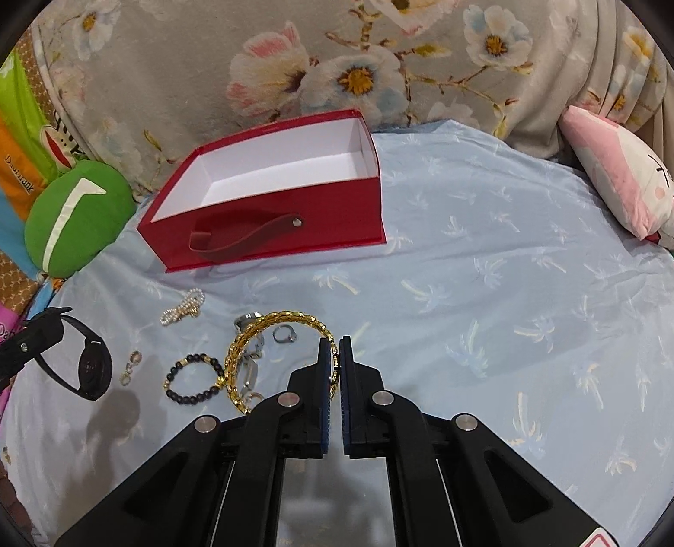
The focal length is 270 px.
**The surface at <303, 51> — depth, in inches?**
~14.4 inches.

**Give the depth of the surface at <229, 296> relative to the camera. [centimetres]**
~28.9 centimetres.

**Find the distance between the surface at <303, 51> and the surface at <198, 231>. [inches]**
~15.0 inches.

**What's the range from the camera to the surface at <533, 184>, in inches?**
~15.0 inches.

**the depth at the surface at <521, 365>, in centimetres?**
~17.9 centimetres.

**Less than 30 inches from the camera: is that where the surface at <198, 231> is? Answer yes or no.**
Yes.

